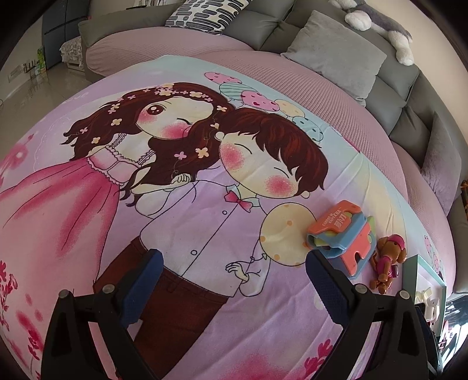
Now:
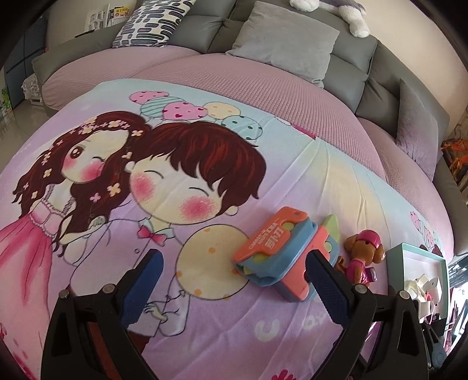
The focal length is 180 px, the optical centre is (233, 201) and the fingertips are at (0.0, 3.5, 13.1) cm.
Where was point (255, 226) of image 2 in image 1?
[321, 211]
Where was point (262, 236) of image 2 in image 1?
[331, 218]
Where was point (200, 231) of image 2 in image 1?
[281, 205]
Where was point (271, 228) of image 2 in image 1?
[337, 213]
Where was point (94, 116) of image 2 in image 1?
[171, 82]
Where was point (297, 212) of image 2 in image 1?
[353, 205]
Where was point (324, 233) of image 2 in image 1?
[368, 227]
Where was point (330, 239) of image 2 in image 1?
[371, 233]
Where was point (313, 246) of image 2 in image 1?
[361, 235]
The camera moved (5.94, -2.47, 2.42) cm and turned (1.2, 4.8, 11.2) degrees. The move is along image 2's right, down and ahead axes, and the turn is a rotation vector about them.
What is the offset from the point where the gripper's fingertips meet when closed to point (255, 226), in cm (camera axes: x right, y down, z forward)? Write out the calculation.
Match in image 1: (321, 211)
Lens distortion: too large to triangulate
Depth: about 15.7 cm
Right of the camera = (x - centre x) * depth / focal length = (255 - 233) * 15.7 / 180 = 1.9 cm
Down from the camera = (y - centre y) * depth / focal length = (226 - 201) * 15.7 / 180 = 2.2 cm
Offset = (right, down, depth) - fingertips = (1.9, 2.2, 15.7) - (0.0, 3.5, 13.1) = (1.9, -1.3, 2.6) cm
Between the fingers? no
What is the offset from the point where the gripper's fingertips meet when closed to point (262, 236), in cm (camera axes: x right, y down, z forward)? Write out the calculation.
Match in image 1: (331, 218)
Lens distortion: too large to triangulate
Depth: about 13.6 cm
Right of the camera = (x - centre x) * depth / focal length = (262 - 233) * 13.6 / 180 = 2.2 cm
Down from the camera = (y - centre y) * depth / focal length = (236 - 201) * 13.6 / 180 = 2.6 cm
Offset = (right, down, depth) - fingertips = (2.2, 2.6, 13.6) - (0.0, 3.5, 13.1) = (2.2, -0.9, 0.5) cm
Between the fingers? maybe
